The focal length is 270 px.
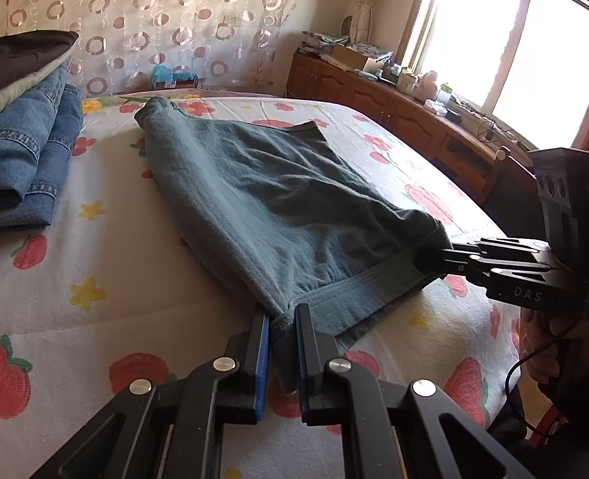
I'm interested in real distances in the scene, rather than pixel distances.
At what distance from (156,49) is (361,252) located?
81.74 inches

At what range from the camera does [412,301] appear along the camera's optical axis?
196 millimetres

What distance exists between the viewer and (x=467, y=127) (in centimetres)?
133.6

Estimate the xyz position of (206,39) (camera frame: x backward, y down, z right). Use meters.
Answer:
(-1.552, -1.464, -0.618)

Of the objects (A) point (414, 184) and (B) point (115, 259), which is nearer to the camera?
(B) point (115, 259)

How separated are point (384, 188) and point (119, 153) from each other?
29.9cm

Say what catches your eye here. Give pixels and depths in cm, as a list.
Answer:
- bed (82, 267): 14.0 cm
- blue pants (272, 196): 21.7 cm

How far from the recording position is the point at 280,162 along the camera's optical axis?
25.2 centimetres

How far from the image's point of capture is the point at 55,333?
10.5 cm

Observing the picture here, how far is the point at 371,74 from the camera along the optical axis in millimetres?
1566

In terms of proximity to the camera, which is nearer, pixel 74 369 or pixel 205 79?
pixel 74 369

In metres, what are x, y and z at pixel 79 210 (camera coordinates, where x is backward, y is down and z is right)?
(-0.171, -0.025, -0.171)

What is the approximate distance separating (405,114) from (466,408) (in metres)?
1.53

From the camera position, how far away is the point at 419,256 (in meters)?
0.20

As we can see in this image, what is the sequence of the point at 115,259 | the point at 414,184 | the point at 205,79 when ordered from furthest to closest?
the point at 205,79, the point at 414,184, the point at 115,259

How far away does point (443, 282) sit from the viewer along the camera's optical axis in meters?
0.22

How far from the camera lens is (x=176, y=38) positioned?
1436 mm

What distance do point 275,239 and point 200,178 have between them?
0.07m
